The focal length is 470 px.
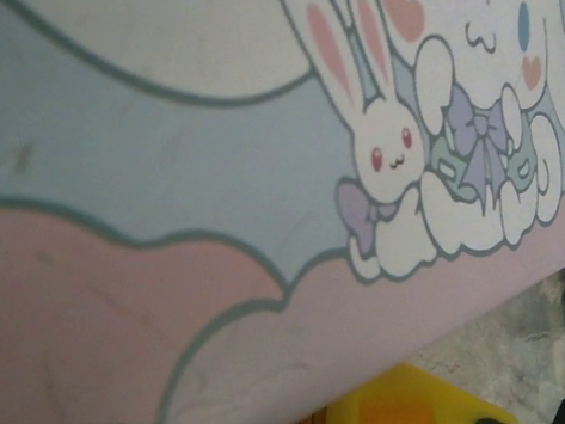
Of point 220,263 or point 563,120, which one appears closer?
point 220,263

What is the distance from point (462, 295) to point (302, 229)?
0.042 metres

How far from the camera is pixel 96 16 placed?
0.048m

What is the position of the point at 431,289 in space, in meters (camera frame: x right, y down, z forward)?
(0.026, 0.014, 0.083)

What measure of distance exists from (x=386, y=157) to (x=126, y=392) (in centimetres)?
5.0

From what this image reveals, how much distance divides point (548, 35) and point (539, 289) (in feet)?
0.865

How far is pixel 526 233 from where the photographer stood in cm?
10.4

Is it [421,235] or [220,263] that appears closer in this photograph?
[220,263]

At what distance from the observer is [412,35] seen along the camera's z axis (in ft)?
0.255

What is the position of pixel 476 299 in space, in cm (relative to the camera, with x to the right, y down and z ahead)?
(3.8, 1.7, 9.2)

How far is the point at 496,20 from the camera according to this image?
0.305ft

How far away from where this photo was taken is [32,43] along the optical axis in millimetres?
45

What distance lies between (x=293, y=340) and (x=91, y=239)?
0.029m

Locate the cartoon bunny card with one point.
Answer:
(146,147)

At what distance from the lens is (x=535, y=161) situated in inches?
4.17

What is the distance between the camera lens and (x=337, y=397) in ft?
0.224

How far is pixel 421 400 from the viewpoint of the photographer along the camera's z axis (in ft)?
0.224
